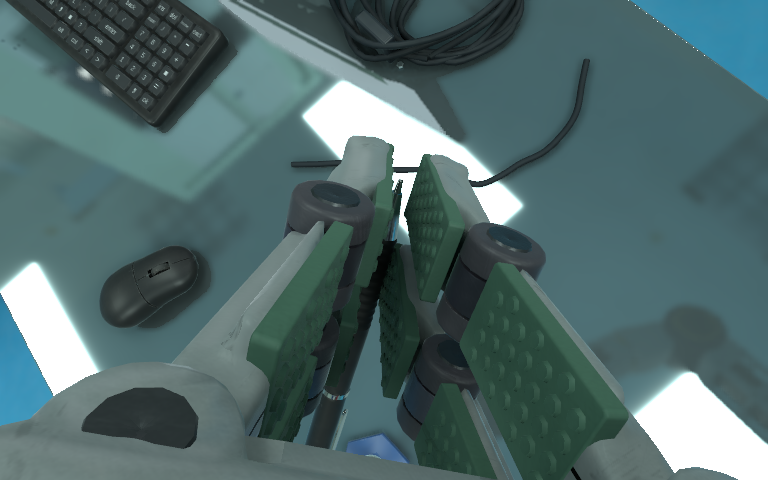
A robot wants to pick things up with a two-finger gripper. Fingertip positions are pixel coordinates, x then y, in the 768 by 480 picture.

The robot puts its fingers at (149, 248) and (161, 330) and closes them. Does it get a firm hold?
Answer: Yes

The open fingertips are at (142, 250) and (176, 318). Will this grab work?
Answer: Yes

